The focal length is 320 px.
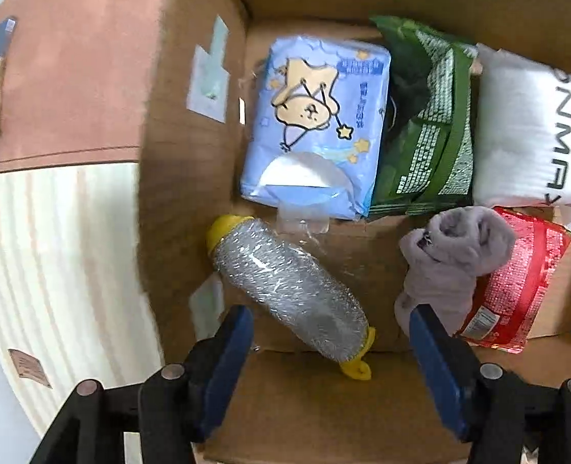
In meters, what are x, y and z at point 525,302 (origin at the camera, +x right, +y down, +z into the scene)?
(0.154, 0.048, 0.157)

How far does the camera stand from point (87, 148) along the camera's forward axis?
0.695ft

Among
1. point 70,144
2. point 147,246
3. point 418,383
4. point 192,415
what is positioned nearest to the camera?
point 192,415

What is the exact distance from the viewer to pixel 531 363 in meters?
0.174

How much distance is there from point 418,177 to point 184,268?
4.88 inches

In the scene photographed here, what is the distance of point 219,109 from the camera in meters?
0.160

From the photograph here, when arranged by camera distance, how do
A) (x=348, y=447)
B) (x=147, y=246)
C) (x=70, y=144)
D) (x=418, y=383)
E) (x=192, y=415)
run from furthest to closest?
(x=70, y=144) > (x=418, y=383) > (x=348, y=447) > (x=147, y=246) > (x=192, y=415)

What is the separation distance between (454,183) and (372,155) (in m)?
0.053

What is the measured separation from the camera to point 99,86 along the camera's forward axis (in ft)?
0.653

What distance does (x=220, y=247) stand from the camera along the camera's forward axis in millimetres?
150

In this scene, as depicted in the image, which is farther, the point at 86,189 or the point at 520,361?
the point at 86,189

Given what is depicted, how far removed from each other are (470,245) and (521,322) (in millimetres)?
84

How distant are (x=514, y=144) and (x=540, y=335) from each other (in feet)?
0.617

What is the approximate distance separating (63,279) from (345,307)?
25.8cm

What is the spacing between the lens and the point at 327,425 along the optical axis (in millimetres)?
151

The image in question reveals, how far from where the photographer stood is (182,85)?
0.119m

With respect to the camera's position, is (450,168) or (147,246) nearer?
(147,246)

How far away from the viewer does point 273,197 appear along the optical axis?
0.530 feet

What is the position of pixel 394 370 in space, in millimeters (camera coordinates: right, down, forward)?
(74, 98, 195)

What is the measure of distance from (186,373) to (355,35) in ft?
0.653

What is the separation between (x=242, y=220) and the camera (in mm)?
157

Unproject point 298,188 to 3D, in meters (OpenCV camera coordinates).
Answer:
(0.006, -0.022, 0.157)

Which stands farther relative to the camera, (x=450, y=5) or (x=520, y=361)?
(x=520, y=361)
